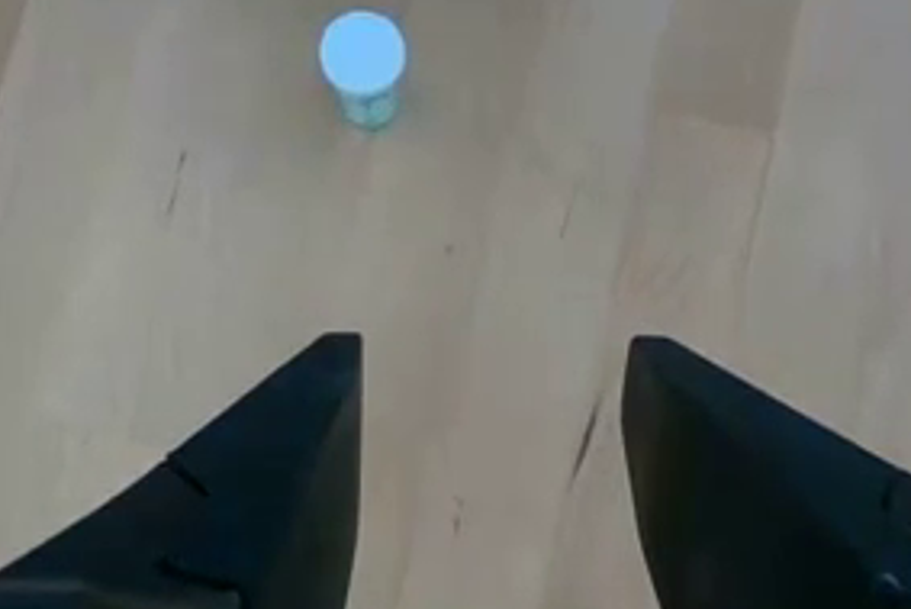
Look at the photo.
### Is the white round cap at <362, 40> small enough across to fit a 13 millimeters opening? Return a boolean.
false

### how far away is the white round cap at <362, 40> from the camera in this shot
Somewhere near 327 millimeters.

